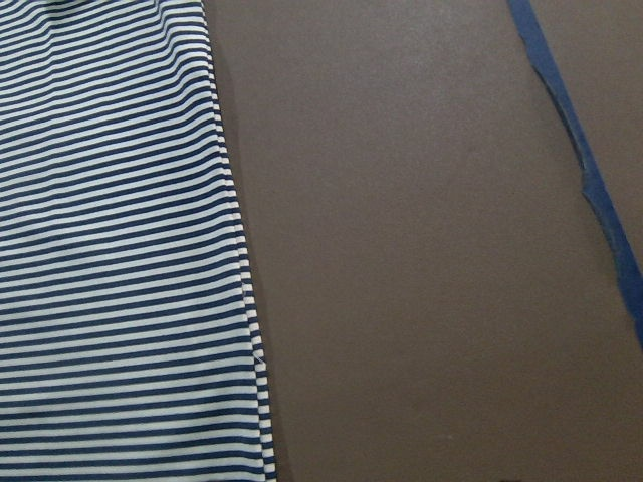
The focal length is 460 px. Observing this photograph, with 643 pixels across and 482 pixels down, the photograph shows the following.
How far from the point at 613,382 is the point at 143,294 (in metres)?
0.219

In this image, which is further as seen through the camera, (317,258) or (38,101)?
(38,101)

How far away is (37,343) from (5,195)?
94 millimetres

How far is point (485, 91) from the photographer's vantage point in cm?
22.2

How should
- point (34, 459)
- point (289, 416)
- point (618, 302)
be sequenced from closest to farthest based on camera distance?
point (618, 302)
point (289, 416)
point (34, 459)

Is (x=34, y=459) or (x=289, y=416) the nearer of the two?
(x=289, y=416)

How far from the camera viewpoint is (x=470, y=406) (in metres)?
0.196

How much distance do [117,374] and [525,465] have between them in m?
0.194

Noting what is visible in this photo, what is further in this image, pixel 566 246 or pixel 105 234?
pixel 105 234

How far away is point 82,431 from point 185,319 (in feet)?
0.254

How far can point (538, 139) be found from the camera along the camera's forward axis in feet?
0.696

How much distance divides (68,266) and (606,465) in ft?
0.892

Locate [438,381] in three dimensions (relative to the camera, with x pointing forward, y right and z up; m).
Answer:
(0.201, 0.050, -0.061)

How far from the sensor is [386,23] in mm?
242

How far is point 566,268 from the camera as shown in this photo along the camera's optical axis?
198 mm

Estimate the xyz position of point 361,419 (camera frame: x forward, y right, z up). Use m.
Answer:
(0.206, 0.017, -0.080)

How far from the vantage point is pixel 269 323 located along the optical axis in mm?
225

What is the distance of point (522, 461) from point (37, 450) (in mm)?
234

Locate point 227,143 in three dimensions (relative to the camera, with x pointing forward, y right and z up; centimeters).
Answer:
(25.1, -5.2, 5.2)

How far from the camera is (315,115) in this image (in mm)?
242

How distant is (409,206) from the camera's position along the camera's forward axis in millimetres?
220

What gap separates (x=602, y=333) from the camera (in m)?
0.190

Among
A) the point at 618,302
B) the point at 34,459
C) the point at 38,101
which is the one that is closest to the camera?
the point at 618,302
